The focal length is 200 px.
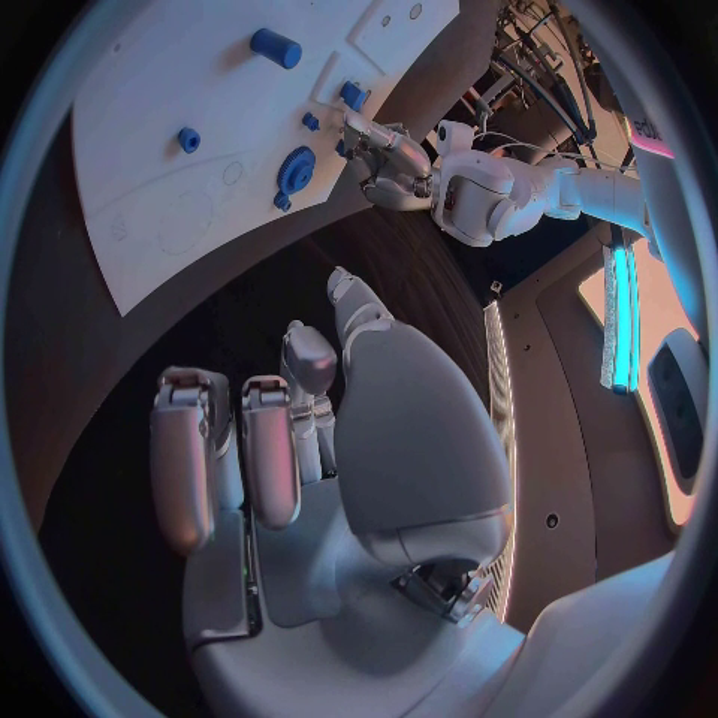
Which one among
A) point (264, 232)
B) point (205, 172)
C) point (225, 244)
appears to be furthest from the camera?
point (264, 232)

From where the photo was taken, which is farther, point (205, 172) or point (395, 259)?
point (395, 259)

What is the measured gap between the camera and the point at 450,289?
5.740 ft

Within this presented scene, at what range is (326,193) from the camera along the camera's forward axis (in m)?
0.356

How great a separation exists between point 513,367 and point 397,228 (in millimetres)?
1423

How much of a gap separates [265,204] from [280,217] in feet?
0.245

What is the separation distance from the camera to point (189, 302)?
232mm

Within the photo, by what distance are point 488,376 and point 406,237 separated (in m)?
1.309

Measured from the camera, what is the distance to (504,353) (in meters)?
1.652

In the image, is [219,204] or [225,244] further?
[225,244]

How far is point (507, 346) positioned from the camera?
1.678 metres

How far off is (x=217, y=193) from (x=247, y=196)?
4.8 centimetres

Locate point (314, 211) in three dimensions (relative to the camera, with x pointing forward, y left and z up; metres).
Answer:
(0.388, 0.084, 0.256)

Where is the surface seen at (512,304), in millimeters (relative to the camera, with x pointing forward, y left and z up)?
(1928, -1896, 523)

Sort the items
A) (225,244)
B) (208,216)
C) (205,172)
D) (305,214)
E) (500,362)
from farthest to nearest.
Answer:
1. (500,362)
2. (305,214)
3. (225,244)
4. (208,216)
5. (205,172)

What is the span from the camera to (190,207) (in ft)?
0.436

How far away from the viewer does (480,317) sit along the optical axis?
2.127m

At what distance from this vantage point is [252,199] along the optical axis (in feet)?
0.671

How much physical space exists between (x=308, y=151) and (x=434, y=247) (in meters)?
1.993

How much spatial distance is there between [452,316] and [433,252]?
0.590 m

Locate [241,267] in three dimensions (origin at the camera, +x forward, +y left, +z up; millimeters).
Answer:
(306, 195, 129)

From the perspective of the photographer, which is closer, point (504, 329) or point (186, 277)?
point (186, 277)

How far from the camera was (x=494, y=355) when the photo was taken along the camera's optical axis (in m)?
1.757
